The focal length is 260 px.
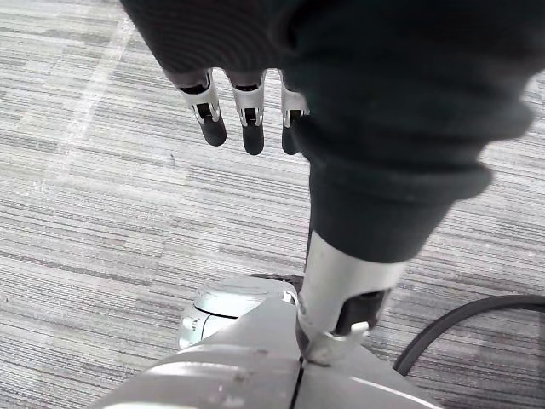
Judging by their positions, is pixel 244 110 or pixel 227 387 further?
pixel 244 110

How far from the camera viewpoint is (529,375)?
0.503 metres

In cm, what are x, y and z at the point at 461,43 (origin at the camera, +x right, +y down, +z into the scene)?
(3.1, -2.9, 4.4)

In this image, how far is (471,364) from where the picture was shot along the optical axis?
51.2cm

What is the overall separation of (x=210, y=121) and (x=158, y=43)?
90 mm

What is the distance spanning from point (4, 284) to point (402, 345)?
79.4 centimetres

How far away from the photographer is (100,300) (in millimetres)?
497

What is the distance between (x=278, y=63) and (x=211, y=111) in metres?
0.098

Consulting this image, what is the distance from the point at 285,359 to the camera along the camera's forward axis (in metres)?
0.117

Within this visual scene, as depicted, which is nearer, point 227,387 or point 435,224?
point 435,224

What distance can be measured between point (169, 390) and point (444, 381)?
23.91 inches

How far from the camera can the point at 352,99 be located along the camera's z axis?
0.174 feet

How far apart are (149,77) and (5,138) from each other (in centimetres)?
36.9

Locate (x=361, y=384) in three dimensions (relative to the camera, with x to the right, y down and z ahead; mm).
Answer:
(30, 63, 95)

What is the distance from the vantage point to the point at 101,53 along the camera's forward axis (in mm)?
705

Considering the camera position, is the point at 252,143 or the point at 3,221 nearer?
the point at 252,143

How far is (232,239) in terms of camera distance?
564 mm

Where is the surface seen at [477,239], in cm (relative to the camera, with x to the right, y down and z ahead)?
(45.6, 6.2, 59.7)

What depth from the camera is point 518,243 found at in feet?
1.948

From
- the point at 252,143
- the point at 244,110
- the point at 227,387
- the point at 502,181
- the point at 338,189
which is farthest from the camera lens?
the point at 502,181

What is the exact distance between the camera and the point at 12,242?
0.522 meters

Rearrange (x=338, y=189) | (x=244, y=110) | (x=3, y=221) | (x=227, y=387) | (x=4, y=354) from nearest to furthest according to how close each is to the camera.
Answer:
(x=338, y=189) → (x=227, y=387) → (x=244, y=110) → (x=4, y=354) → (x=3, y=221)

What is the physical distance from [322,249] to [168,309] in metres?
0.520
